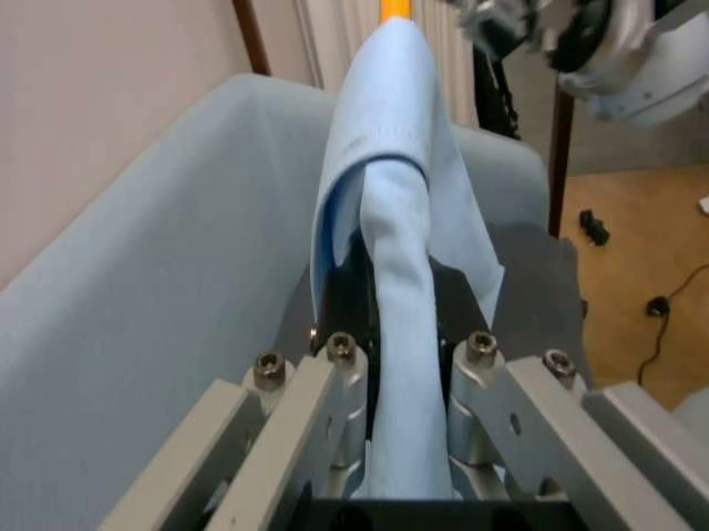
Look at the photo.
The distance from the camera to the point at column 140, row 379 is 50.4 centimeters.
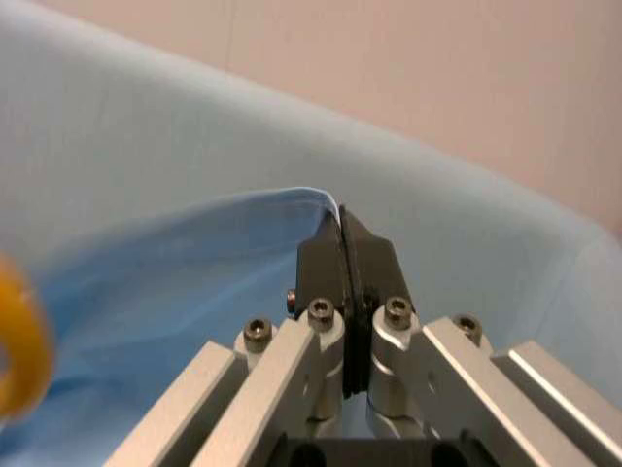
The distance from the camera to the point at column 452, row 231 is 44.7 centimeters.
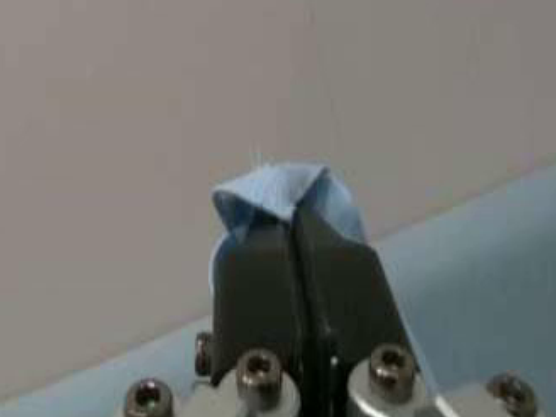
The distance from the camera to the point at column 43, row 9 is 58.7 centimeters.
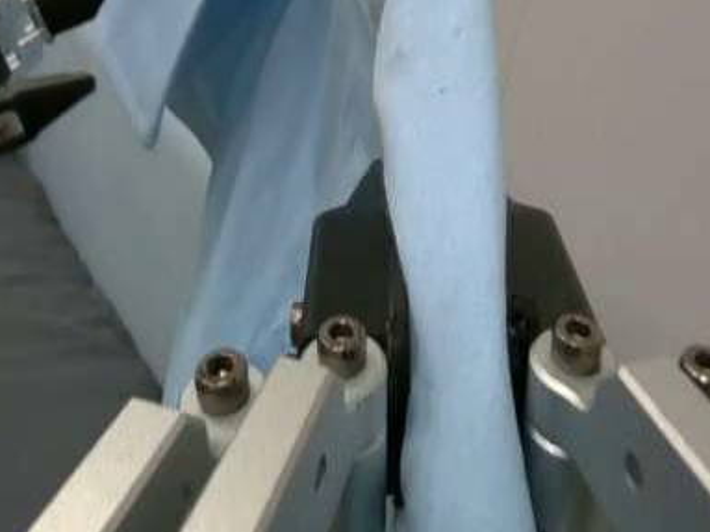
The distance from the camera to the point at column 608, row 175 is 59.4 centimeters.
